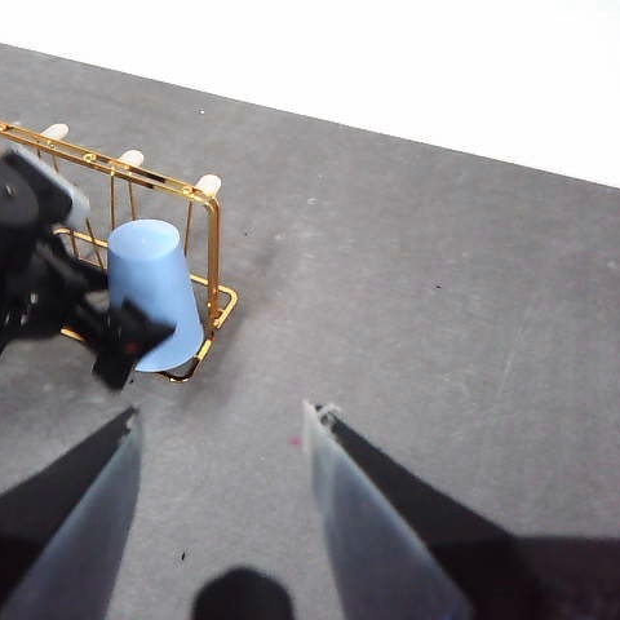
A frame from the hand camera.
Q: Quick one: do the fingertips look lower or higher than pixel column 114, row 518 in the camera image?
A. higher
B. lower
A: A
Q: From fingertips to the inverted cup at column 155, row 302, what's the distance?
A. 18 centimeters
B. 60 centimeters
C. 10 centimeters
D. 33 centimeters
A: D
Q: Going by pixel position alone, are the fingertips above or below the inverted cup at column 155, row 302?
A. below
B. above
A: A
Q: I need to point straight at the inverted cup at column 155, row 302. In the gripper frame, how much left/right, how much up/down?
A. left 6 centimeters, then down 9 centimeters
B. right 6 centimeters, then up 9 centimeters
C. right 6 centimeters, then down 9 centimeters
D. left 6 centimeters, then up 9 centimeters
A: A
